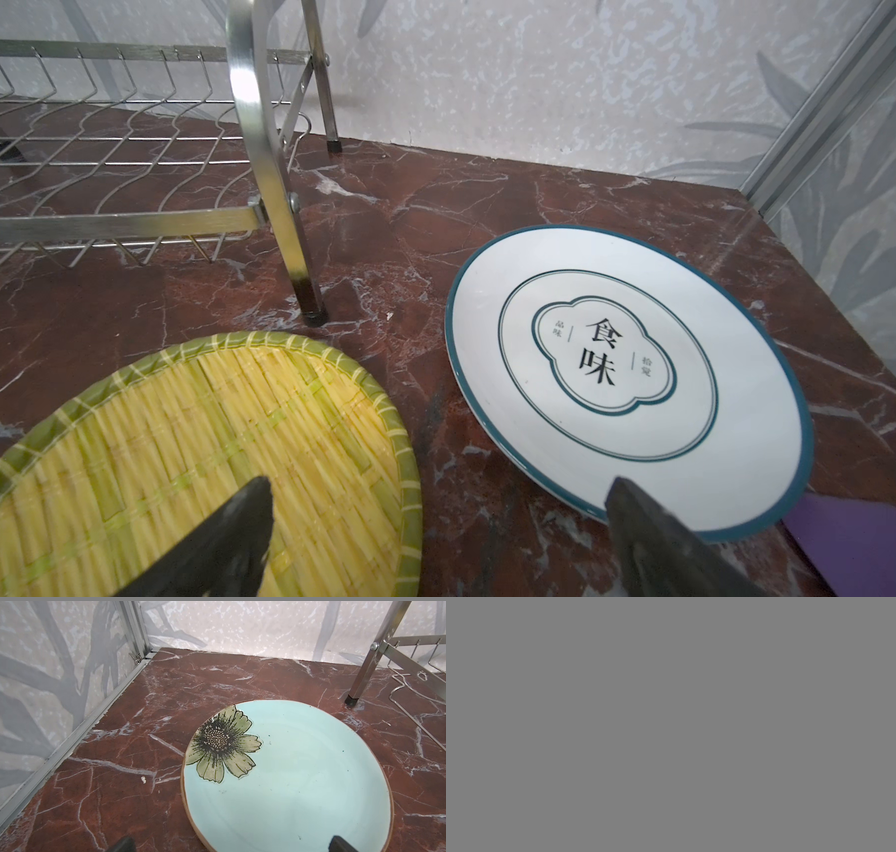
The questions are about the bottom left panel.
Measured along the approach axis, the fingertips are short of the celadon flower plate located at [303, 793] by 84 millimeters.
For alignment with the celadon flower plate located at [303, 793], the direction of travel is right.
